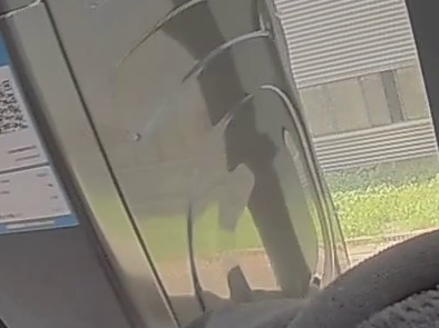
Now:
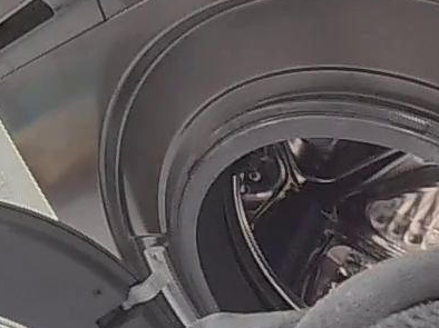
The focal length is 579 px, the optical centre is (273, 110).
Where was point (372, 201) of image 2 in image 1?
hidden
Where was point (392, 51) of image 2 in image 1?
out of view
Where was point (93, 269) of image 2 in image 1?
out of view
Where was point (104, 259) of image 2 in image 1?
out of view
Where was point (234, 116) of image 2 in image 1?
out of view
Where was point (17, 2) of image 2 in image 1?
out of view
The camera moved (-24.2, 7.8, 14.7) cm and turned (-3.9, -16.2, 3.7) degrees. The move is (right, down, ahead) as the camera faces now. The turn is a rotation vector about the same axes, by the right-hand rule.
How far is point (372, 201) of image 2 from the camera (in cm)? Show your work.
Match in image 1: hidden, so can't triangulate
Depth ≈ 72.6 cm
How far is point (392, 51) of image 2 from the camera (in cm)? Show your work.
Match in image 1: out of view, so can't triangulate
Depth ≈ 28.7 cm
